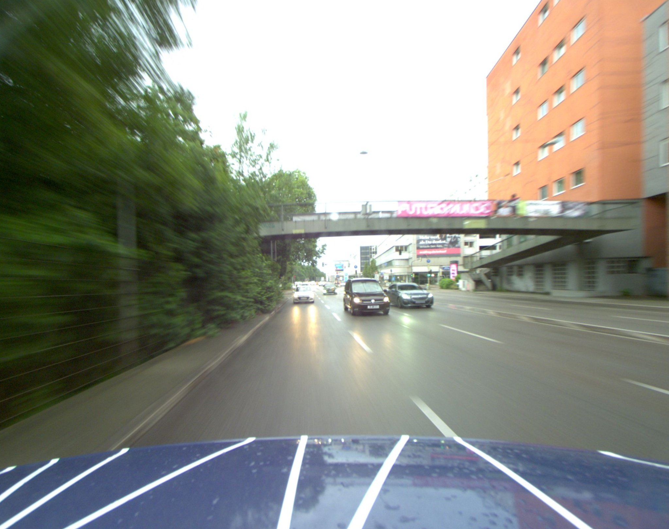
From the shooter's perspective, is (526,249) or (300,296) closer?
(300,296)

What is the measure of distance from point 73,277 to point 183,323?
3313 mm

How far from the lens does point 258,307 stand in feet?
44.2

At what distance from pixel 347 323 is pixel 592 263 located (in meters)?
24.1

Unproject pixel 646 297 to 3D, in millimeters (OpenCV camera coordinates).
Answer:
(22038, 2466, 23683)

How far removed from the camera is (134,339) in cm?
528

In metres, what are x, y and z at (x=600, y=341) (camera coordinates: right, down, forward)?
(6.56, 1.95, 8.06)

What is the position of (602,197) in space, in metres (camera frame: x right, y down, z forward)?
(19.73, -4.84, 24.93)

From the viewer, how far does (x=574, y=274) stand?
1079 inches

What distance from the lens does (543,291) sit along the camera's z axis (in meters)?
31.4

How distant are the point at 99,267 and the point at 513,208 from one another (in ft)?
70.0

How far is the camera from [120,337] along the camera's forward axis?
4607 mm

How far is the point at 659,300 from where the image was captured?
830 inches

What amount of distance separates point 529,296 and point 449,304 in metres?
12.6

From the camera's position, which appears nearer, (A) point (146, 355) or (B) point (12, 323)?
(B) point (12, 323)

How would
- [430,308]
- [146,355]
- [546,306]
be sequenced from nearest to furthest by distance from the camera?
1. [146,355]
2. [430,308]
3. [546,306]

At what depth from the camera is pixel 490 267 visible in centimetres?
4151

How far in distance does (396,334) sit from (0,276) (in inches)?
349

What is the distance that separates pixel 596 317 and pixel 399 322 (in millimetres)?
7872

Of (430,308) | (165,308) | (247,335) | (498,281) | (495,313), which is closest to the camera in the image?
(165,308)

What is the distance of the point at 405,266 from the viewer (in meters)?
80.0

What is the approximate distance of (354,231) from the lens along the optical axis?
18.0 metres
